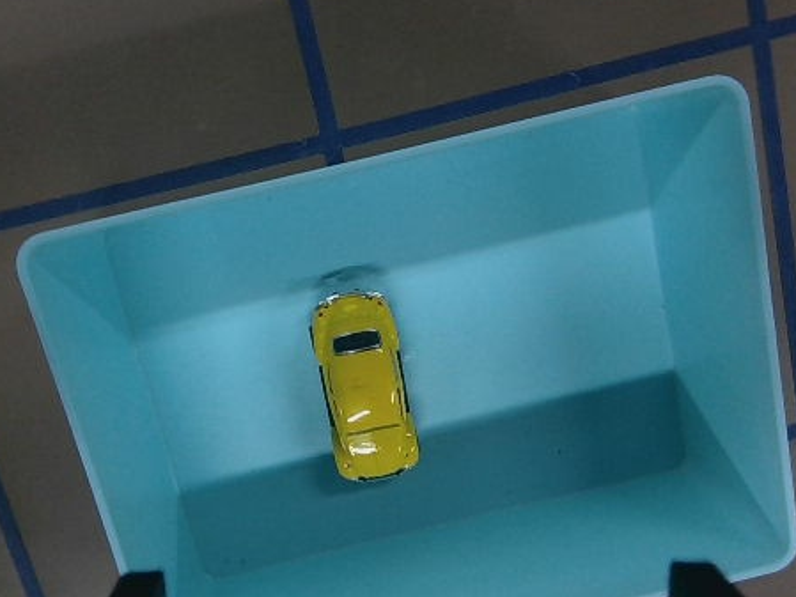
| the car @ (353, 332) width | 43 millimetres |
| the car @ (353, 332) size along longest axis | 107 millimetres |
